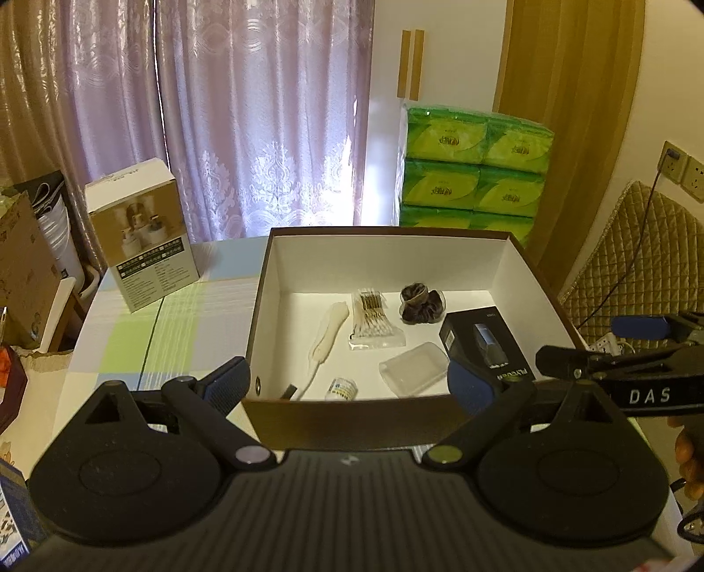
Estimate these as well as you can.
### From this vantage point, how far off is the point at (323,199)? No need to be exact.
I'd estimate 147 cm.

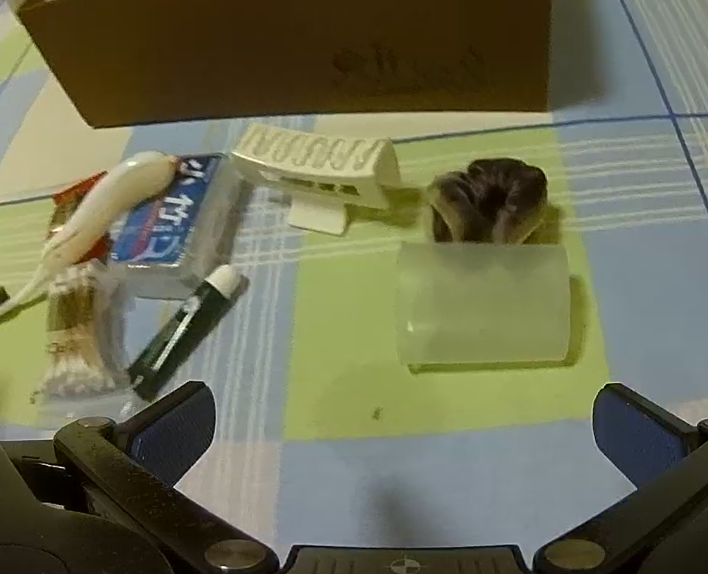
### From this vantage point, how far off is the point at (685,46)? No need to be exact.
I'd estimate 33 cm.

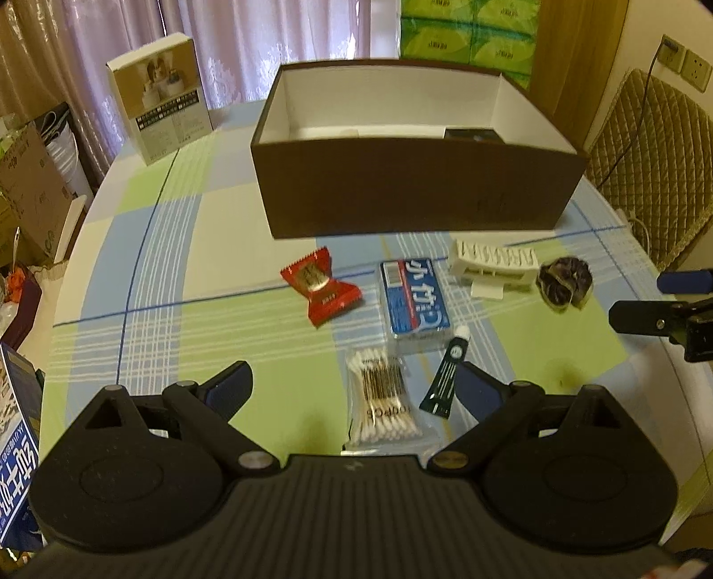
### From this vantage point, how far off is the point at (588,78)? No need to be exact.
I'd estimate 62 cm.

